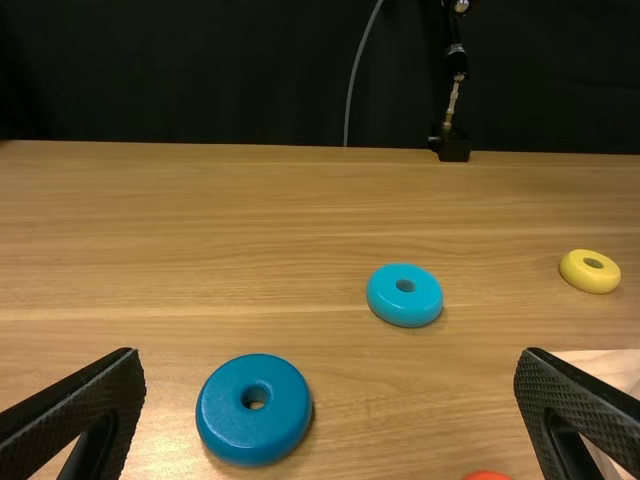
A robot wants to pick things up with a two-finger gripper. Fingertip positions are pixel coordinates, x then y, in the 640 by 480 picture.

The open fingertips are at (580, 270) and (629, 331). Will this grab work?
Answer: No

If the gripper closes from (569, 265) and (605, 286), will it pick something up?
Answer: No

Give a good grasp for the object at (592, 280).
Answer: [[547, 259], [628, 295]]

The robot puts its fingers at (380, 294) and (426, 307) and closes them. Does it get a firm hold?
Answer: No

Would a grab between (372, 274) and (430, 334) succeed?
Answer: Yes

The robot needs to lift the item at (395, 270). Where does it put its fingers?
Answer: [[354, 287], [454, 314]]

